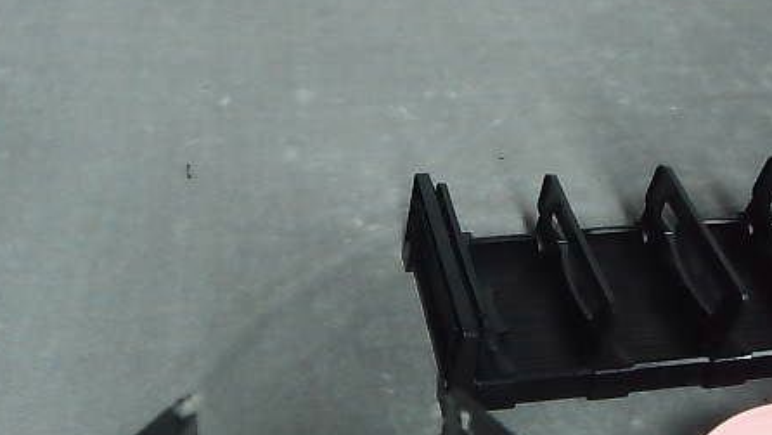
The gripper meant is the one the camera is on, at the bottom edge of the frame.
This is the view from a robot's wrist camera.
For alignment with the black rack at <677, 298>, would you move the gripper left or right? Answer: From what I can see, right.
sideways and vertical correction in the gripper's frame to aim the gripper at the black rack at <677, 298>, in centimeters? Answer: Shift 21.5 cm to the right and 13.6 cm down.
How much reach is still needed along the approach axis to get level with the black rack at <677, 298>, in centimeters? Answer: The black rack at <677, 298>: 33.1 cm.
